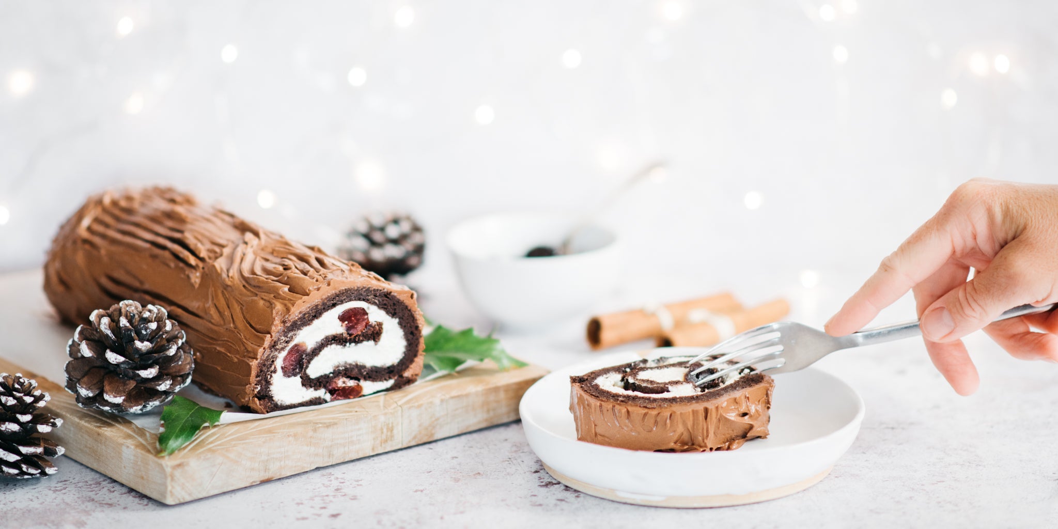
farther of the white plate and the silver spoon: The silver spoon.
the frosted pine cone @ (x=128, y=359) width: 2in.
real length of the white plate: 6in.
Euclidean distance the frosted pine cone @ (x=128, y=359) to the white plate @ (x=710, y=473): 11in.
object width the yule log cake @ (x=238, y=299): 3in.
